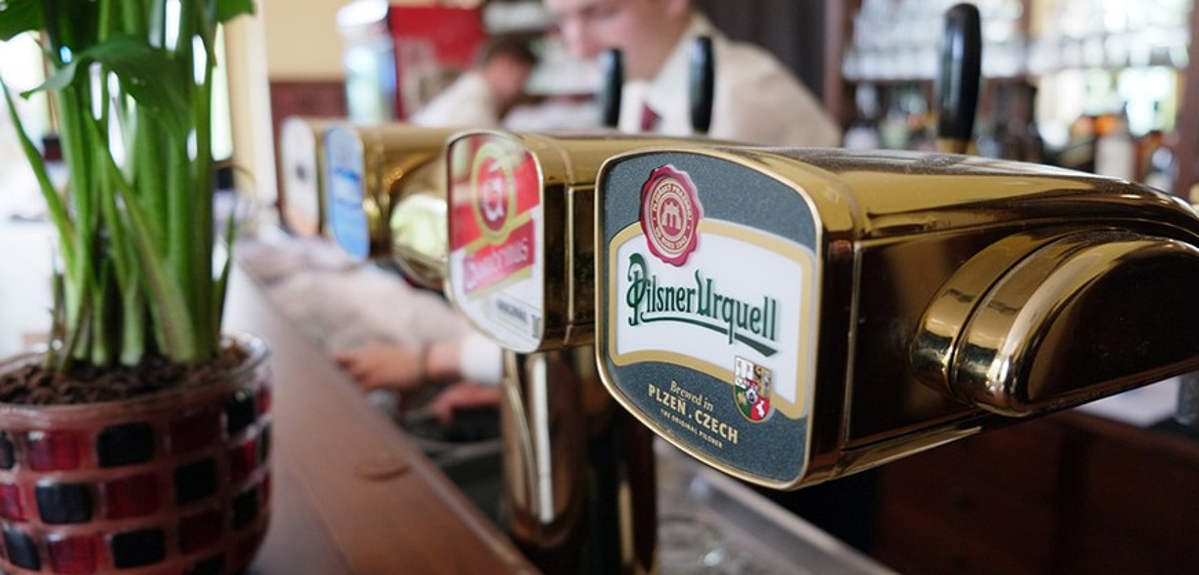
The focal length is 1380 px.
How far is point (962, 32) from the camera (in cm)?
85.9
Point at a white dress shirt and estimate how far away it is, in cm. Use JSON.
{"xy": [736, 97], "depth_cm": 209.5}
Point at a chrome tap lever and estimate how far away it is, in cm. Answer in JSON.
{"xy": [702, 84], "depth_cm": 100.6}
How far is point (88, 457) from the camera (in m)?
0.892
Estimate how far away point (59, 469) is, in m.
0.891
